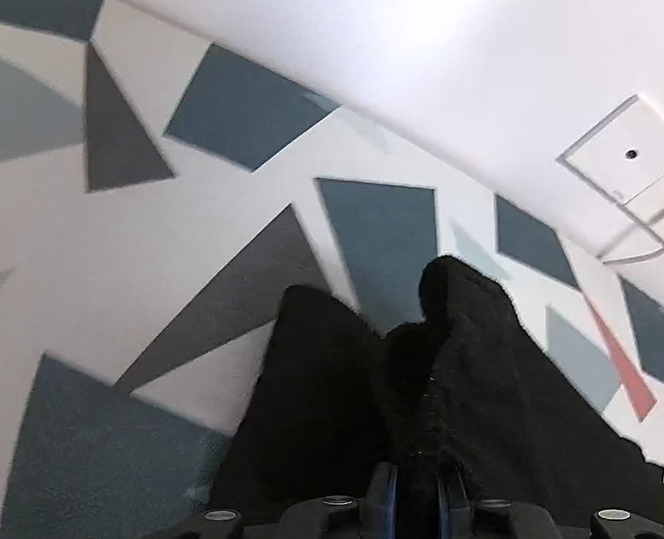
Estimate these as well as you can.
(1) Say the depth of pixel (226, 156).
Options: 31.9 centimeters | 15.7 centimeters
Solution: 31.9 centimeters
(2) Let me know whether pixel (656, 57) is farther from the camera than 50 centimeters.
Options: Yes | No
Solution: No
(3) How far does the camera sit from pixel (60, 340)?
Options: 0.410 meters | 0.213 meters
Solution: 0.213 meters
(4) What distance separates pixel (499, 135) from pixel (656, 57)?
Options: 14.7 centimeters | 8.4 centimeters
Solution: 14.7 centimeters
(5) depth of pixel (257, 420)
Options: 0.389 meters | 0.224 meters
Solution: 0.224 meters
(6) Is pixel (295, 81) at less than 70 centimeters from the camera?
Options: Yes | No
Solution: Yes
